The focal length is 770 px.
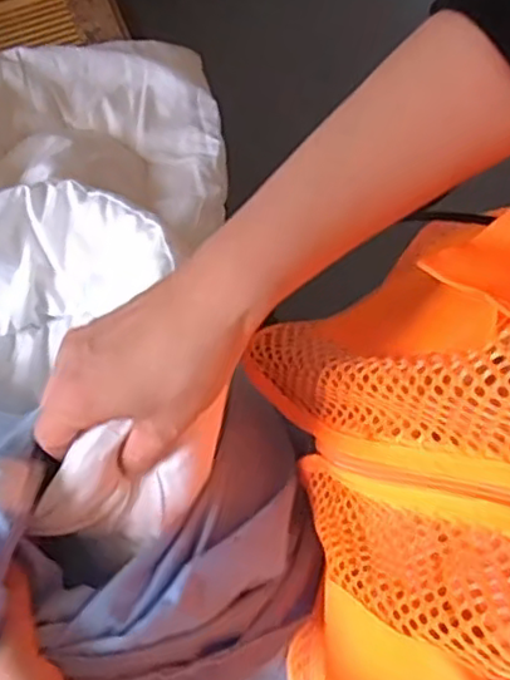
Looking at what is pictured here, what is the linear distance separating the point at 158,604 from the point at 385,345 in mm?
172

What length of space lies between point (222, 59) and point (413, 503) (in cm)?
107.1

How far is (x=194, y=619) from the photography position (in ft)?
1.311

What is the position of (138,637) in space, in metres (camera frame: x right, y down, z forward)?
(-0.058, 0.143, 0.386)

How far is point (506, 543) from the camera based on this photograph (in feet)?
1.039

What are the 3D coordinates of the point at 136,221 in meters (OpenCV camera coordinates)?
(-0.072, -0.072, 0.449)

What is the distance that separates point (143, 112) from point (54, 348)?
315 millimetres

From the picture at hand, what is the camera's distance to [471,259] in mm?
341

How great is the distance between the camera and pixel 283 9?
50.60 inches

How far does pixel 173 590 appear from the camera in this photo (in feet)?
1.299

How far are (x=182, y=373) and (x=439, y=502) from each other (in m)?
0.125

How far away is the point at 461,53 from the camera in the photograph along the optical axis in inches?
12.02

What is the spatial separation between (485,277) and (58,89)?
1.810 ft

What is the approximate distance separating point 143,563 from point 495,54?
0.289 meters

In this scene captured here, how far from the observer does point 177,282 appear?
13.00 inches

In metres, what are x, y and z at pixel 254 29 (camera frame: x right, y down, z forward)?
(-0.002, -0.537, 1.282)

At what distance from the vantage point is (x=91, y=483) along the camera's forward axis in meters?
0.377

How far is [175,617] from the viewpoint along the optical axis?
393 millimetres
